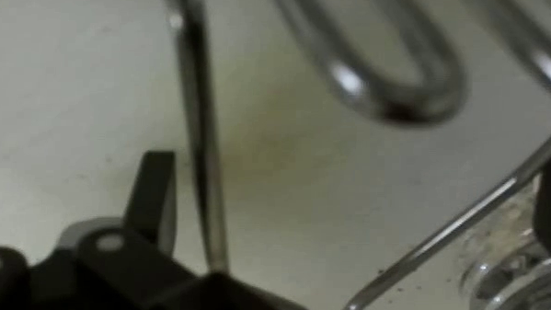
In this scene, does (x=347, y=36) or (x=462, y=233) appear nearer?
(x=347, y=36)

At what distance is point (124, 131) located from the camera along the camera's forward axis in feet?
0.49

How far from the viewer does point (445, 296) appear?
22.9cm

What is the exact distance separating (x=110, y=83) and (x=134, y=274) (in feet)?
0.16

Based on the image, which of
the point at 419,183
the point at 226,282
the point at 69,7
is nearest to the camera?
the point at 226,282

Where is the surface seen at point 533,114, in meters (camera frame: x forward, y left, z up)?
(0.169, -0.062, 0.010)

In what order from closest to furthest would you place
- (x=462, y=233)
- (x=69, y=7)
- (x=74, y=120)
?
(x=69, y=7)
(x=74, y=120)
(x=462, y=233)

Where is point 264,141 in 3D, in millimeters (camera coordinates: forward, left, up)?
(159, 3, 3)

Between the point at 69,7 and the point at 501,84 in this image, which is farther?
the point at 501,84

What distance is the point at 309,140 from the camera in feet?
0.53

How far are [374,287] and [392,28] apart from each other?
10.2cm

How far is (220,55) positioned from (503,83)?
0.222ft

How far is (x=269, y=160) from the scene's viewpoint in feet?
0.54

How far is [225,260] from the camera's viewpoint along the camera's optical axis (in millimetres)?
193

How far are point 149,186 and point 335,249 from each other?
0.08 m

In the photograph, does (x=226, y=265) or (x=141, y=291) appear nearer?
(x=141, y=291)

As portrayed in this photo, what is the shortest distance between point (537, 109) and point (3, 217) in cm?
13.3

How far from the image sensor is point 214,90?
5.69 inches

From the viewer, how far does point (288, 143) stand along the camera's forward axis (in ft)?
0.53

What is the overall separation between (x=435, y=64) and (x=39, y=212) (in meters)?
0.10

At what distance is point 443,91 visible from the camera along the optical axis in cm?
15.7

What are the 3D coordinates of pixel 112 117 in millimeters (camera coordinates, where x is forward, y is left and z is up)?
(145, 36, 8)

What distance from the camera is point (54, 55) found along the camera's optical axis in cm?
13.0
